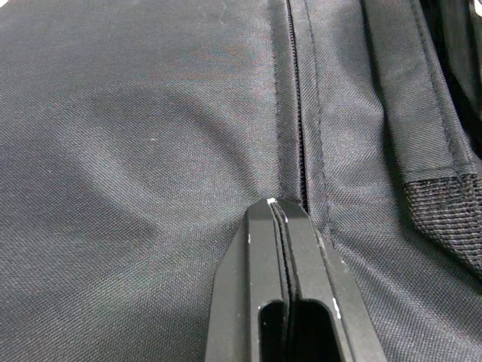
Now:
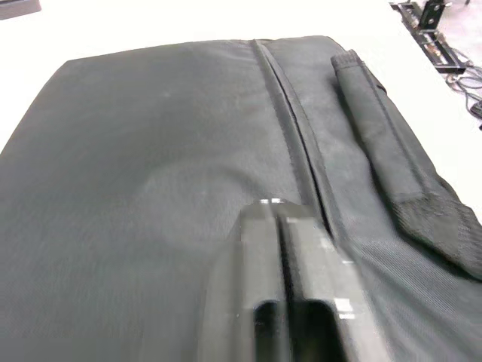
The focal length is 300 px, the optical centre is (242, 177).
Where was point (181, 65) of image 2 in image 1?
out of view
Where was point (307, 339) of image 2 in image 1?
on the gripper
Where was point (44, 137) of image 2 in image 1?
out of view
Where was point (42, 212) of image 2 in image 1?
out of view
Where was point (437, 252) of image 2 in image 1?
on the gripper
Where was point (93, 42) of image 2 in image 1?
out of view
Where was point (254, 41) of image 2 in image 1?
out of view
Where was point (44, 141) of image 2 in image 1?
out of view
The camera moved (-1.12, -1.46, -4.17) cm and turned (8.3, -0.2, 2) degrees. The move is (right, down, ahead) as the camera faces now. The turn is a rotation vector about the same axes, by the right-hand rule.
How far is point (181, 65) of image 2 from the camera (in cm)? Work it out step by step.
Match in image 1: out of view, so can't triangulate
Depth ≈ 21.1 cm
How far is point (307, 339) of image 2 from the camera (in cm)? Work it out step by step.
Match in image 1: it moves with the camera, so can't triangulate
Depth ≈ 5.8 cm
